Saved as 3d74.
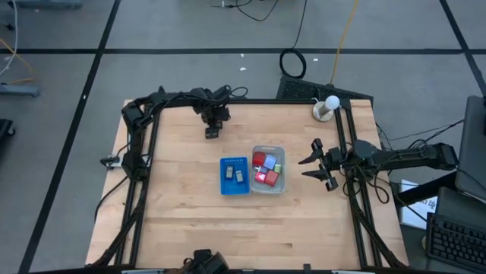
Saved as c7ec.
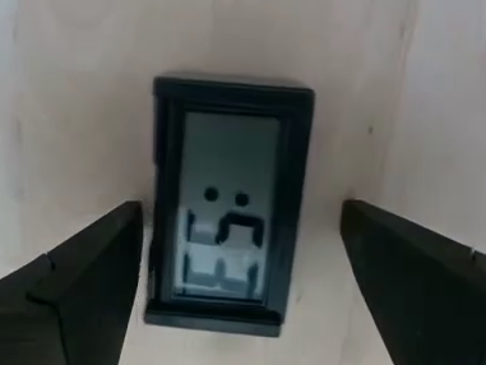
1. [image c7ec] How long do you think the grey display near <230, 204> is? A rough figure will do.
6 centimeters
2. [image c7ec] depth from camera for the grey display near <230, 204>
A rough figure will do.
10 centimeters
